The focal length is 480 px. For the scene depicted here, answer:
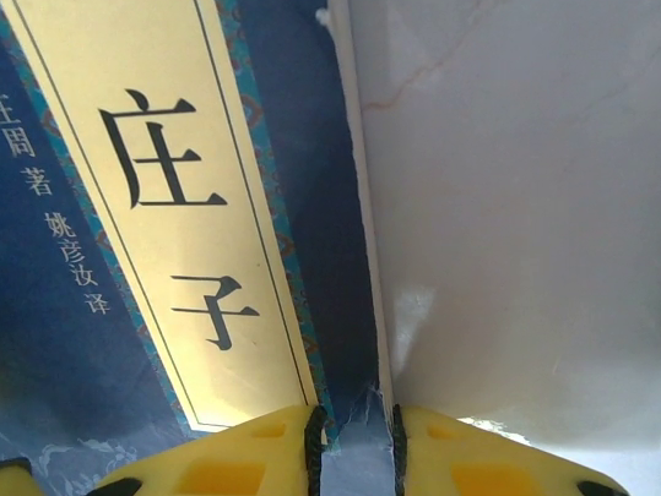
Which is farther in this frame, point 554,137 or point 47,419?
point 47,419

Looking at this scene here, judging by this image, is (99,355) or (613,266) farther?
(99,355)

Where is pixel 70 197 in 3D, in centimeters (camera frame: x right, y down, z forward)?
(-4.1, -0.8, 7.8)

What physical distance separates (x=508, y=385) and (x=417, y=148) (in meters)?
0.04

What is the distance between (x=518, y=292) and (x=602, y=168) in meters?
0.02

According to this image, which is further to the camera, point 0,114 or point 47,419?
point 47,419

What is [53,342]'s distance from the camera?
95 millimetres

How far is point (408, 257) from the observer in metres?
0.07

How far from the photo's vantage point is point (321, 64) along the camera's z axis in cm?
6.2

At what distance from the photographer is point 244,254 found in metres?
0.08

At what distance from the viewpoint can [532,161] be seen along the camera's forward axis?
6.3 centimetres

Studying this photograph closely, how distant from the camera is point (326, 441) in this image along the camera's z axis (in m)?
0.09

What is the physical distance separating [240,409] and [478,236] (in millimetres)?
56

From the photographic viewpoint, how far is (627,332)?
0.07 meters

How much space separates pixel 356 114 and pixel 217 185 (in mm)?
23

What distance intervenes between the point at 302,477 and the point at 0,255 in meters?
0.07

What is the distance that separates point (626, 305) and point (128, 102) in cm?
7.8

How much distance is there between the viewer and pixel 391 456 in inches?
3.64

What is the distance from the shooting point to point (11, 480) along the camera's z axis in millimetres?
100

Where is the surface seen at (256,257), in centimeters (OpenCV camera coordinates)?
(-1.1, 0.2, 7.6)

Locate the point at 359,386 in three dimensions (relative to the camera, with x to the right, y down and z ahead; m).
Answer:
(0.005, 0.025, 0.085)
